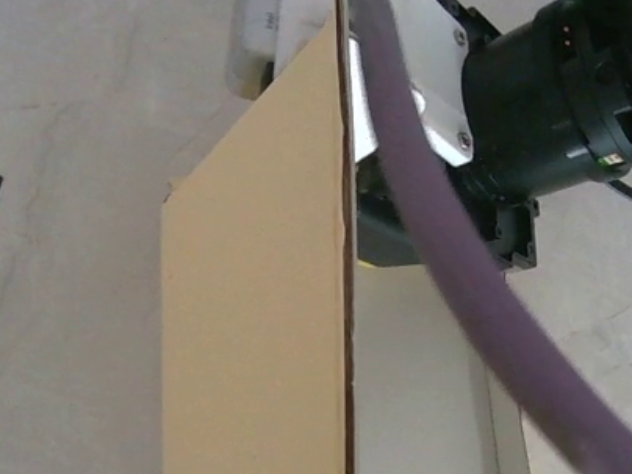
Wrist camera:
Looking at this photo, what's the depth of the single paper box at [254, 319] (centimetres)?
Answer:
14.0 cm from the camera.
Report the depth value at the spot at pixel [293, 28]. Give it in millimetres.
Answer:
Looks like 171 mm.
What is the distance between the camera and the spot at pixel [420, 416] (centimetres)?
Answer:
About 25.8 cm from the camera.
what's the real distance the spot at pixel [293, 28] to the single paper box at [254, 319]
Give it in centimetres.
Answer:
Somewhere around 8.2 cm.
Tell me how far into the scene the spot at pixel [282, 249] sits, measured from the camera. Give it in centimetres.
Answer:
I'd estimate 13.3 cm.
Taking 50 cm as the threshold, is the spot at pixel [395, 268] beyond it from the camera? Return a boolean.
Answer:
False
